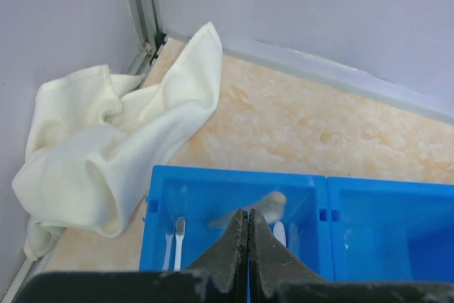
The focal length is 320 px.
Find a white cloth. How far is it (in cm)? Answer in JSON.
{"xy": [110, 130], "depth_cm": 31.5}
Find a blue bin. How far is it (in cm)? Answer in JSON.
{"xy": [411, 234], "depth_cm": 37.6}
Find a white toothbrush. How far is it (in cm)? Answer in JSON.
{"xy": [180, 224], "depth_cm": 35.3}
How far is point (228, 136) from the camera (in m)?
0.42
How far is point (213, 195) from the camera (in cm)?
29.9
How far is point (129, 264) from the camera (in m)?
0.34
